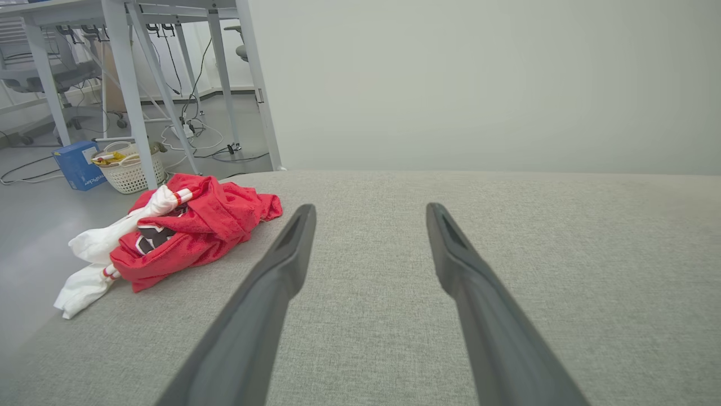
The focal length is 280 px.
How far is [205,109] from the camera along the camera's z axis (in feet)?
8.021

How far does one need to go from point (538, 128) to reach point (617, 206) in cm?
32.6

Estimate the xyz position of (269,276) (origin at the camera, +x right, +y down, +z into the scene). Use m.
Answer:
(-0.024, 0.022, 0.071)

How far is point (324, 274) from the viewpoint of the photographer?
0.865ft

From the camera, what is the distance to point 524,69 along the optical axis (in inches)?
21.52

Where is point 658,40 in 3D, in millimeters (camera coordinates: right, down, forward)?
(565, -290, 480)

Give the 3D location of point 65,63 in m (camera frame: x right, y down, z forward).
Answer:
(-1.850, -0.823, 1.612)

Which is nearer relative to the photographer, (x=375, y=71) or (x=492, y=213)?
(x=492, y=213)

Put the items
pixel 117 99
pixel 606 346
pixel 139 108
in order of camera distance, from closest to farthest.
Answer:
1. pixel 606 346
2. pixel 139 108
3. pixel 117 99

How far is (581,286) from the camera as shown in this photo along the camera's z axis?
0.232m

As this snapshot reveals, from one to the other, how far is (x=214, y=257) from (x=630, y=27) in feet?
2.562

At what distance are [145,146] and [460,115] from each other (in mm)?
1027

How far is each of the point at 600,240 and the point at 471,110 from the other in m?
0.405

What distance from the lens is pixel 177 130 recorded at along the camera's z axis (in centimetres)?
120.8

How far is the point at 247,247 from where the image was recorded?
0.304 meters

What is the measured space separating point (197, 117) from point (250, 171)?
4.343ft

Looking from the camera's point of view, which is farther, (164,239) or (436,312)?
(164,239)

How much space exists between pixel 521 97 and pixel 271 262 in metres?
0.661

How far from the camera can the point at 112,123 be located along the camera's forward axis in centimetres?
210.2

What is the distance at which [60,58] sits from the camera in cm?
156.7

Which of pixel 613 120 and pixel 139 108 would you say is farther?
pixel 139 108

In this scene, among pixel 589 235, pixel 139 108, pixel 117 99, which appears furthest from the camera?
pixel 117 99

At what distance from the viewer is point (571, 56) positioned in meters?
0.520
